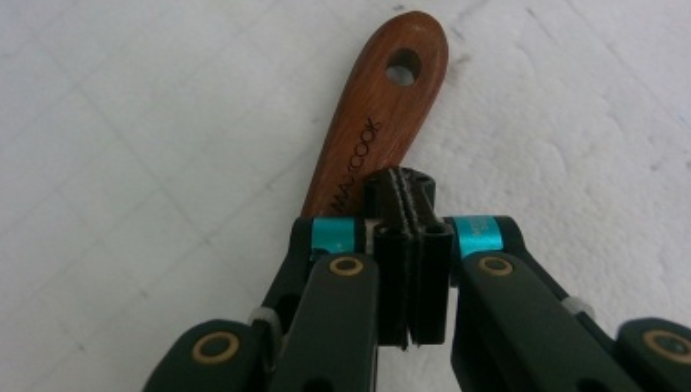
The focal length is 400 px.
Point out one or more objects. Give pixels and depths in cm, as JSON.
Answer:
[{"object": "wooden spoon", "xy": [374, 123], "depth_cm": 9.2}]

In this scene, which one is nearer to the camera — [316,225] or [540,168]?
[316,225]

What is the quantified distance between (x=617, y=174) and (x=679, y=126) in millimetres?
23

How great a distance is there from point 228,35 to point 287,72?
2.0cm

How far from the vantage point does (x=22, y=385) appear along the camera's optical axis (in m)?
0.115

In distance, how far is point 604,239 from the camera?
11.1 cm

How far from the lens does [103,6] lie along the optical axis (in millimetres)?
114

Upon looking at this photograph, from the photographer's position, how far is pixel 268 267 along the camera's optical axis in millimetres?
113

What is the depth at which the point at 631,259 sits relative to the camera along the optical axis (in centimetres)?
11.0

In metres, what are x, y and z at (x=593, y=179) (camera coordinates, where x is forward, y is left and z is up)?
(0.113, -0.072, 0.005)

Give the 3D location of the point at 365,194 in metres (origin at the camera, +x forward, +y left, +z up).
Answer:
(0.093, -0.005, 0.000)

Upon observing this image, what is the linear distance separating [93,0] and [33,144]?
0.045 meters

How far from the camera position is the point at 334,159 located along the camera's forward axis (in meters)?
0.093

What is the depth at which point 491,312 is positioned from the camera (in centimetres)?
6.1

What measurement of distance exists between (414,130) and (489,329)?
58 millimetres

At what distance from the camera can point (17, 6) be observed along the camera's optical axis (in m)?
0.114

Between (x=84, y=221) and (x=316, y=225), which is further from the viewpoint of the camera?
(x=84, y=221)
